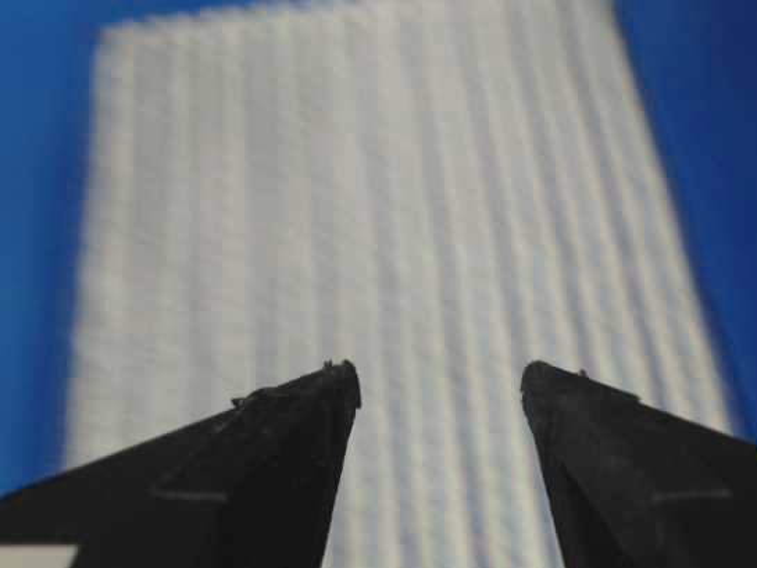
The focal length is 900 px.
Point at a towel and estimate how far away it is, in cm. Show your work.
Position in the image: (377, 250)
Endpoints: (77, 322), (703, 322)
Apparent size = 703 − 77 = 626 px
True size ≈ 27.8 cm
Distance = focal length × true size / apparent size = 900 × 27.8 / 626 = 40.0 cm
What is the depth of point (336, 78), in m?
0.47
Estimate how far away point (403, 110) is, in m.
0.46
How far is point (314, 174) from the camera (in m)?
0.44
